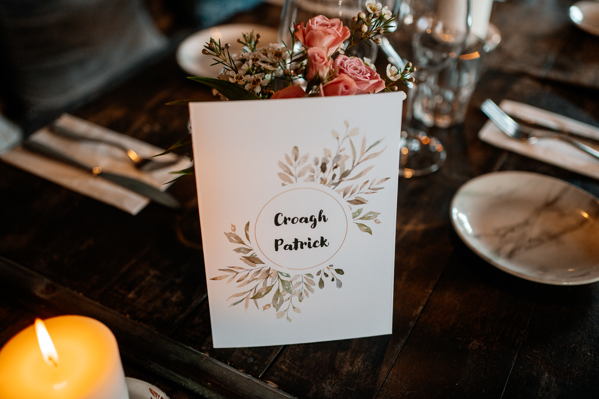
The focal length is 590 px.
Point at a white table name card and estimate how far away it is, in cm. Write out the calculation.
Pixel: (299, 216)
Edges: (293, 341), (302, 99)
Span in pixels = √((302 - 293)² + (341 - 99)²) = 242 px
Real span ≈ 18.8 cm
Depth = focal length × real span / span in pixels = 590 × 18.8 / 242 = 45.8 cm
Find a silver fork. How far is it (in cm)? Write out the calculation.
Pixel: (127, 151)
Edges: (50, 125), (173, 164)
Span in pixels = √((173 - 50)² + (164 - 125)²) = 129 px
Real span ≈ 14.5 cm
Depth = focal length × real span / span in pixels = 590 × 14.5 / 129 = 66.3 cm
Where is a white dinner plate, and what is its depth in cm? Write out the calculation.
Pixel: (226, 35)
Edges: (177, 61), (274, 28)
Span in pixels = √((274 - 177)² + (61 - 28)²) = 102 px
Real span ≈ 14.6 cm
Depth = focal length × real span / span in pixels = 590 × 14.6 / 102 = 84.5 cm
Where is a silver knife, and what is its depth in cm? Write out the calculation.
Pixel: (106, 176)
Edges: (24, 142), (179, 204)
Span in pixels = √((179 - 24)² + (204 - 142)²) = 167 px
Real span ≈ 18.0 cm
Depth = focal length × real span / span in pixels = 590 × 18.0 / 167 = 63.6 cm
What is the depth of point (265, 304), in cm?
47.4
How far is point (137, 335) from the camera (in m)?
0.499
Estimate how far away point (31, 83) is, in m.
1.047
